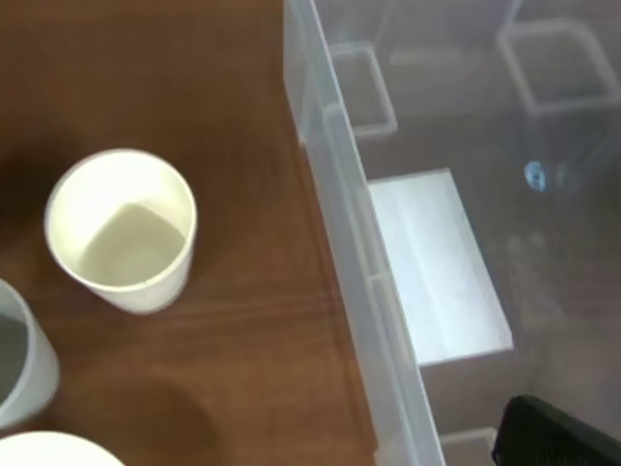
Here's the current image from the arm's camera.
Q1. Where along the depth axis is point (421, 39), counting from the camera (meters)? Digits only.
A1. 0.44

Q2. Report the depth value at point (340, 296). I need it in meters. Digits only.
A2. 0.37

Q3. Let me know the depth of point (507, 368). I need it in meters. Digits only.
A3. 0.36

Q4. Give the depth of point (136, 257) relative to the camera. I need it in meters. Digits only.
A4. 0.35

Q5. How much further from the camera does point (108, 118) appear to be than point (321, 78) (meters)? Digits only.
A5. 0.13

Q6. What depth does the camera see point (456, 201) at (meters)? Digits only.
A6. 0.40

